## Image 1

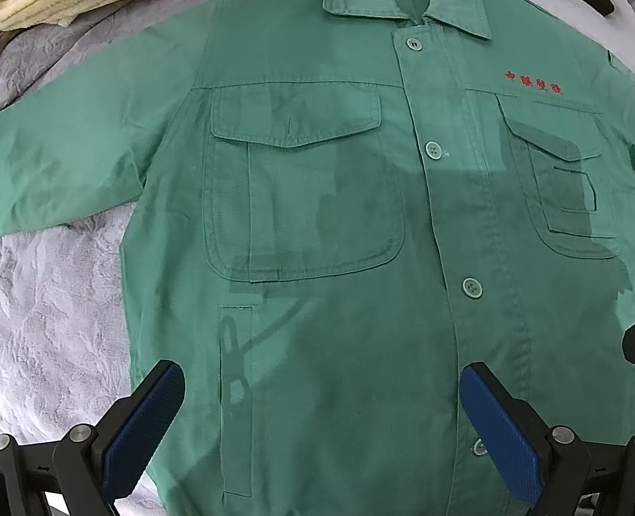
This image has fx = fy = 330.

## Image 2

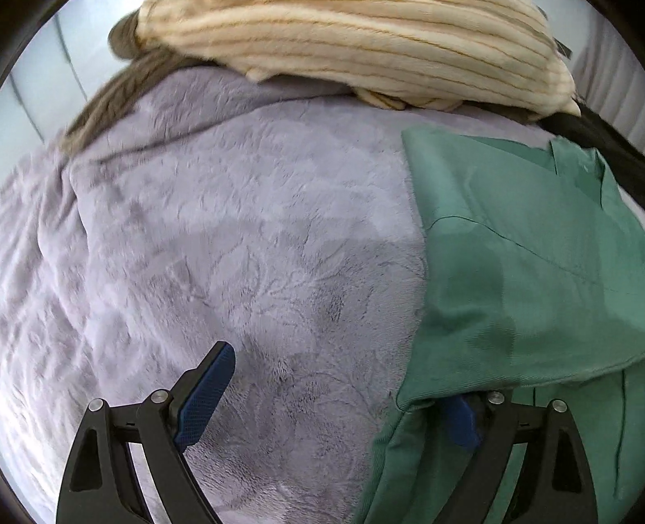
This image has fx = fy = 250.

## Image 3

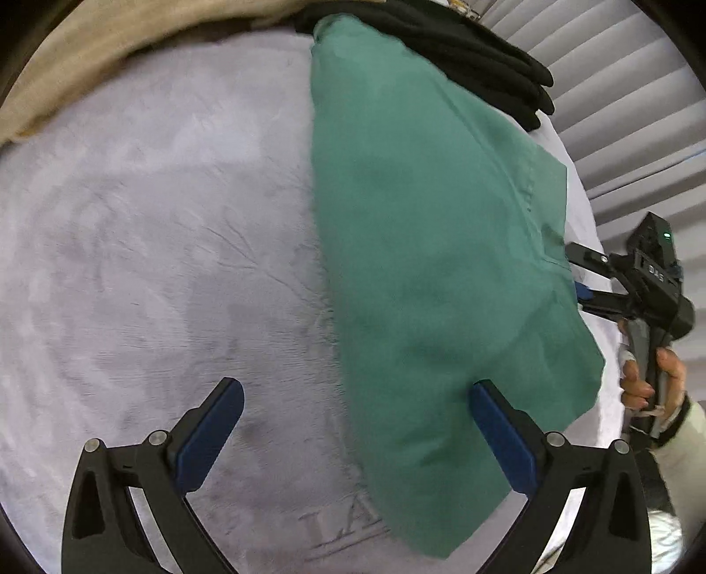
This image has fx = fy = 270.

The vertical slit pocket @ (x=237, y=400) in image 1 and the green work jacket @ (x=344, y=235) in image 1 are 134 mm apart.
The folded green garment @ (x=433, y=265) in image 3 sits 123 mm from the camera.
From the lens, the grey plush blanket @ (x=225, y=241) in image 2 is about 151 mm away.
